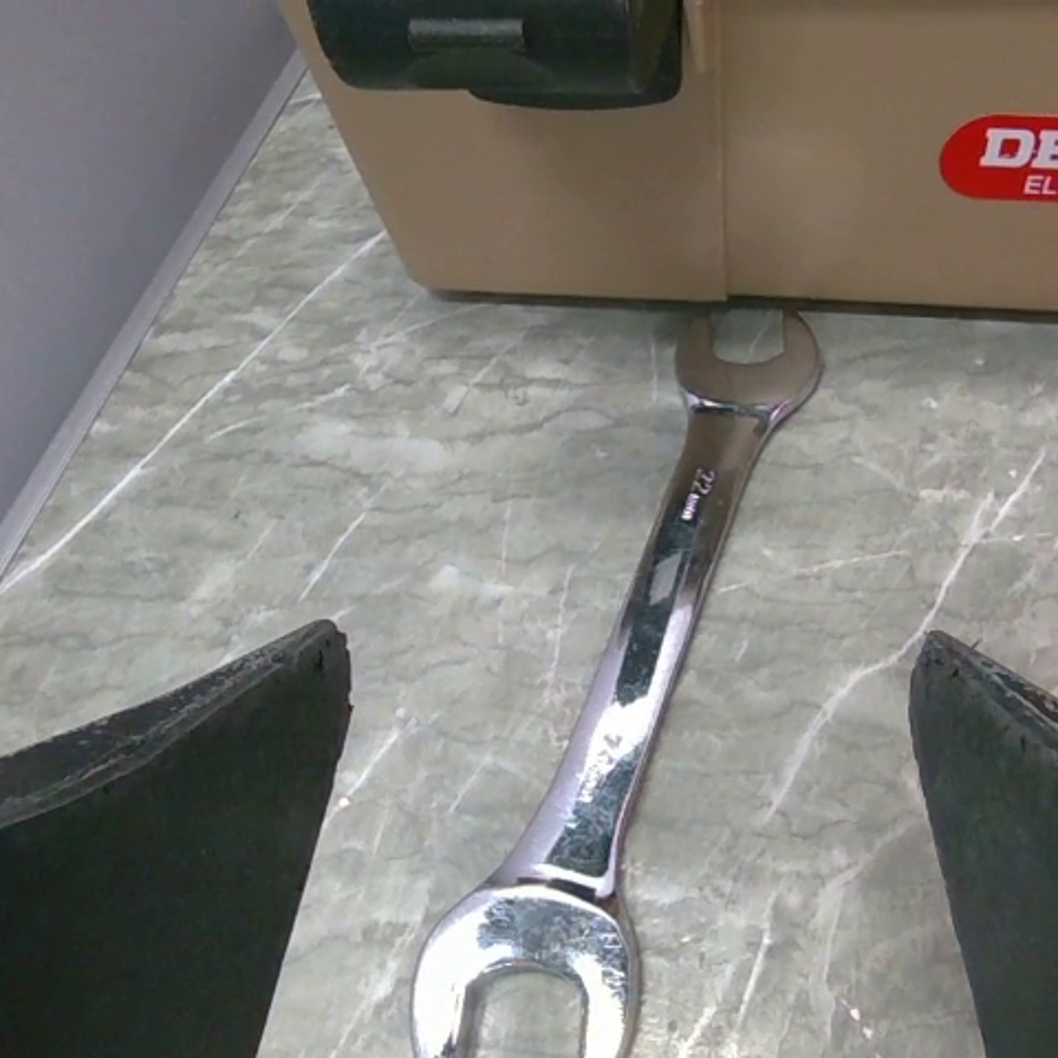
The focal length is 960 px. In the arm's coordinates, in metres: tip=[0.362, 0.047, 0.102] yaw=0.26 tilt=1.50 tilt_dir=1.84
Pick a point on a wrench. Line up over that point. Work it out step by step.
Wrench: pixel (543, 920)
Going straight down, the gripper lands at: (667, 826)
Offset right in the picture ≈ -0.027 m
Offset up in the picture ≈ -0.022 m
Picture right, in the arm's axes = (cos(yaw), sin(yaw)) = (cos(0.26), sin(0.26)) = (0.966, 0.257)
Picture up, in the arm's axes = (-sin(yaw), cos(yaw)) = (-0.257, 0.966)
Move = offset right * picture right + offset up * picture up = -0.027 * (0.966, 0.257) + (-0.022) * (-0.257, 0.966) = (-0.020, -0.028) m
Goal = tip + move = (0.362, 0.047) + (-0.020, -0.028) = (0.342, 0.019) m
Distance to move = sqrt((-0.020)^2 + (-0.028)^2) = 0.034 m
Already lined up (within 0.02 m)? 0.034 >= 0.02, so no
